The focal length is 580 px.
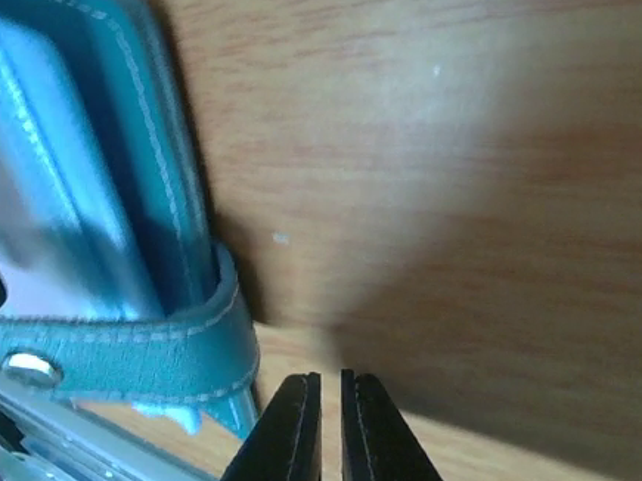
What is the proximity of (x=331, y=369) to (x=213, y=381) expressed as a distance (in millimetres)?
21

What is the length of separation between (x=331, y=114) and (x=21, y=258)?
0.253 ft

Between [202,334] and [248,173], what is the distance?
25mm

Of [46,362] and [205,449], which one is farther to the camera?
[205,449]

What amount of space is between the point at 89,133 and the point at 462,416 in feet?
0.22

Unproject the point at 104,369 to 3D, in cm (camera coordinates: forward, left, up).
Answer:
(9.3, 3.4, -2.0)

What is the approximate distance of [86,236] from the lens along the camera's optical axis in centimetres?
9.0

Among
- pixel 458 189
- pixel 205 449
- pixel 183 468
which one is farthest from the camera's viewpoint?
pixel 183 468

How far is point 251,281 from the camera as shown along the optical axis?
0.10 metres

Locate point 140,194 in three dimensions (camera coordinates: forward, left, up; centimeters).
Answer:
(8.3, 2.6, 0.7)

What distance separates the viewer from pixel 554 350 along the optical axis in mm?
69

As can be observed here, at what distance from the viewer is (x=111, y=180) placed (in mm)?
82

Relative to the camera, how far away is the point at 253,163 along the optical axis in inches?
3.00

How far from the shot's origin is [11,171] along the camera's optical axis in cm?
8.8

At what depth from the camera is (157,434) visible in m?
0.21

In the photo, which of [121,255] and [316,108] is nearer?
[316,108]

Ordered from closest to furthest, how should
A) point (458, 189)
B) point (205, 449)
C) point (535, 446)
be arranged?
1. point (458, 189)
2. point (535, 446)
3. point (205, 449)

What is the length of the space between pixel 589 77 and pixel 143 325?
67 mm

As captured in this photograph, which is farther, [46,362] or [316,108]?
[46,362]

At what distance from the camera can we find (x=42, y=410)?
29.8cm

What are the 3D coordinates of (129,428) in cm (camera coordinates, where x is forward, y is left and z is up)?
(23.9, 7.7, -7.5)

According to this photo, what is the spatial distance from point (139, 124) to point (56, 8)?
17mm

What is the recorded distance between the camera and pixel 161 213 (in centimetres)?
8.3
